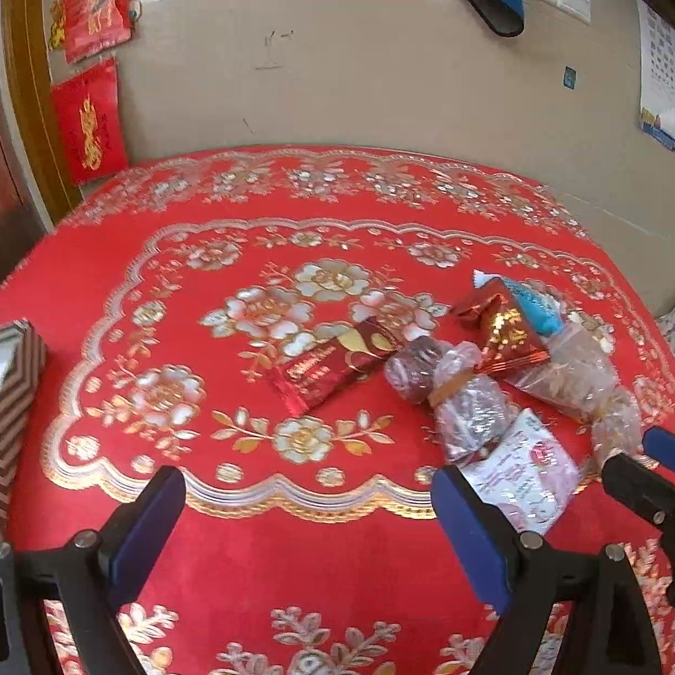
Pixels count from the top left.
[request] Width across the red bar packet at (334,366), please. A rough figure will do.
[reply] 30 mm
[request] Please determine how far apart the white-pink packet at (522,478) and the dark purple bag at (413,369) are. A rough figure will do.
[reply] 83 mm
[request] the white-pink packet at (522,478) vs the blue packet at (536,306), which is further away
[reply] the blue packet
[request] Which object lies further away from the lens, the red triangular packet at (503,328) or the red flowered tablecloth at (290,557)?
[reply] the red triangular packet
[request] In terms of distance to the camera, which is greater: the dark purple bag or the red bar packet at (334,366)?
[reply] the red bar packet
